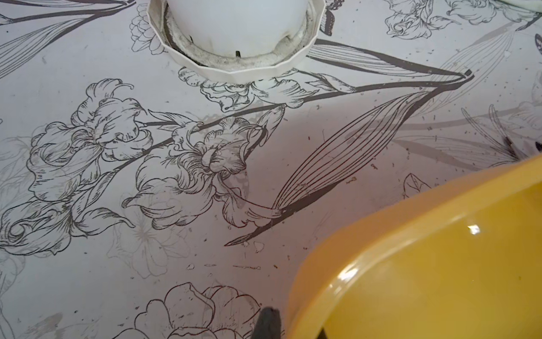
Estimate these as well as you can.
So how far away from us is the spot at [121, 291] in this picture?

20 centimeters

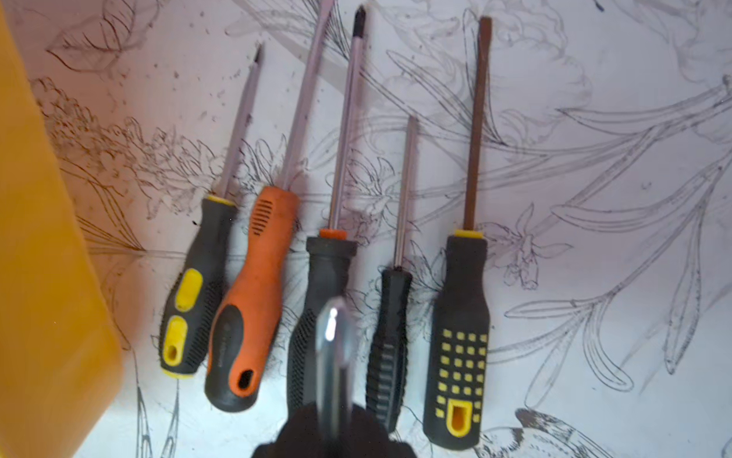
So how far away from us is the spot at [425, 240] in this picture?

20 centimeters

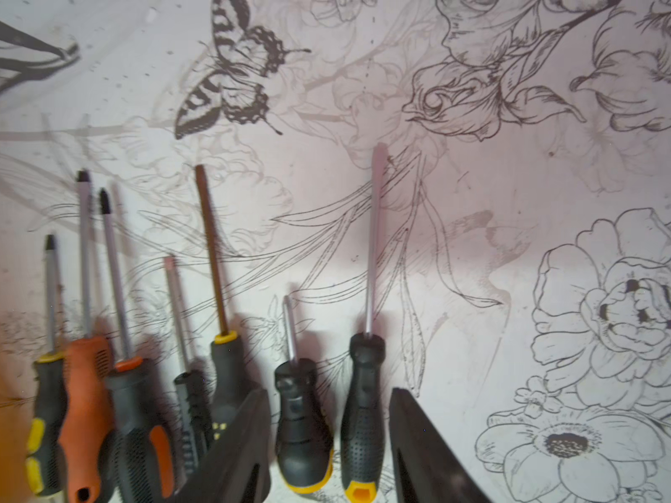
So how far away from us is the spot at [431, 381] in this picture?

17 centimeters

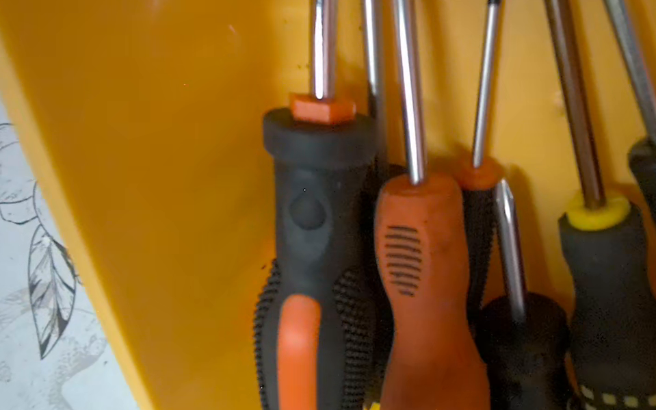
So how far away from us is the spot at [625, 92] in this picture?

9 centimeters

